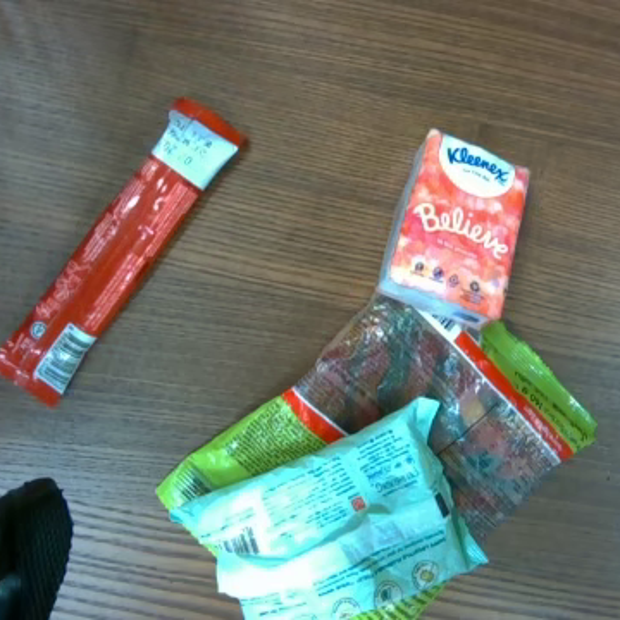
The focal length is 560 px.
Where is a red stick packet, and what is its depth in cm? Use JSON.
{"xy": [37, 359], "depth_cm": 25.1}
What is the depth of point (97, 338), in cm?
25.6
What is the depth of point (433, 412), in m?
0.24
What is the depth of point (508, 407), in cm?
26.1
